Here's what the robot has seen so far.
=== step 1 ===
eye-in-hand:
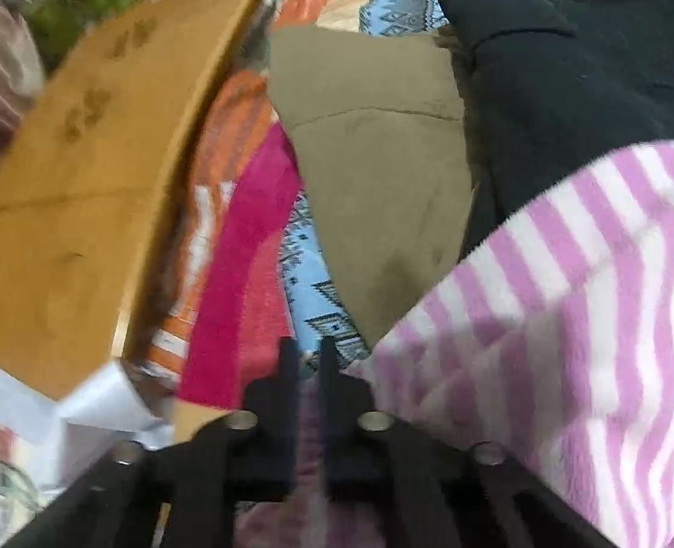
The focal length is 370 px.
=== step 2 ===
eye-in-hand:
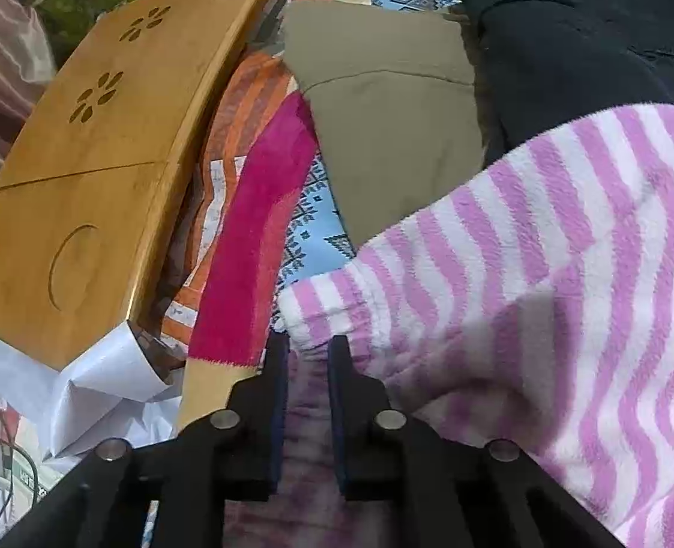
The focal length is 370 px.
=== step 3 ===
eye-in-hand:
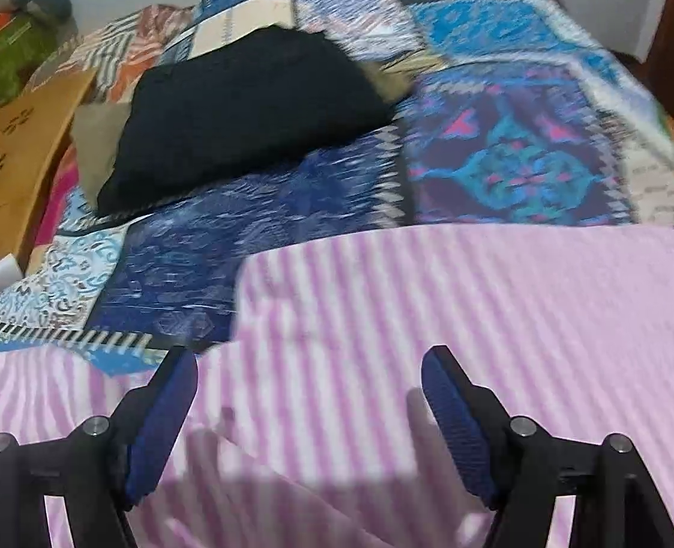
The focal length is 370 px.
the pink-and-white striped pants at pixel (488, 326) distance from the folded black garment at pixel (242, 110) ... 242 millimetres
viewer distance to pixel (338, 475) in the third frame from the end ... 67 millimetres
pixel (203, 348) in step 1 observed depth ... 140 millimetres
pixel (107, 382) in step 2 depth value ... 146 millimetres
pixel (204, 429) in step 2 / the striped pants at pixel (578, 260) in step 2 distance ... 91 millimetres
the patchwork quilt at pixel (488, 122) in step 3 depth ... 247 millimetres
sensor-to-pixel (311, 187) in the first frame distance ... 129 millimetres
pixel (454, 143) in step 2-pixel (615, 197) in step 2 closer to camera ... pixel (615, 197) in step 2
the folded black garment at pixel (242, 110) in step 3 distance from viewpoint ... 272 millimetres
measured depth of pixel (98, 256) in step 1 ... 217 millimetres
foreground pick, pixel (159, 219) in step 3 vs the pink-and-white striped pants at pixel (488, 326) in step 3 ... the pink-and-white striped pants at pixel (488, 326) in step 3
